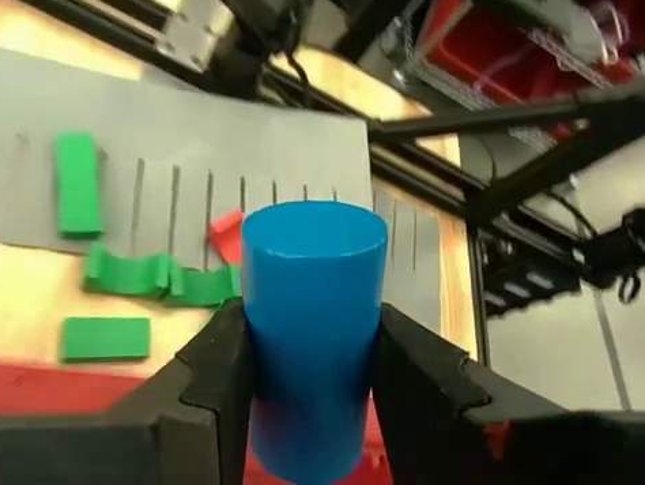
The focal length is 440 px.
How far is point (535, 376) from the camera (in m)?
1.77
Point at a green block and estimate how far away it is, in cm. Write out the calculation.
Location: (98, 339)
Opposite edges: (61, 339), (149, 339)
Span in pixels = 149 − 61 = 88 px
Real span ≈ 6.0 cm
Depth = focal length × real span / span in pixels = 440 × 6.0 / 88 = 30.0 cm
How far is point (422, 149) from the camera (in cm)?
58.8
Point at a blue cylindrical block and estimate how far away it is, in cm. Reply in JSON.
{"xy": [313, 241], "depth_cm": 8.2}
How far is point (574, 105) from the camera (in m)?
0.43
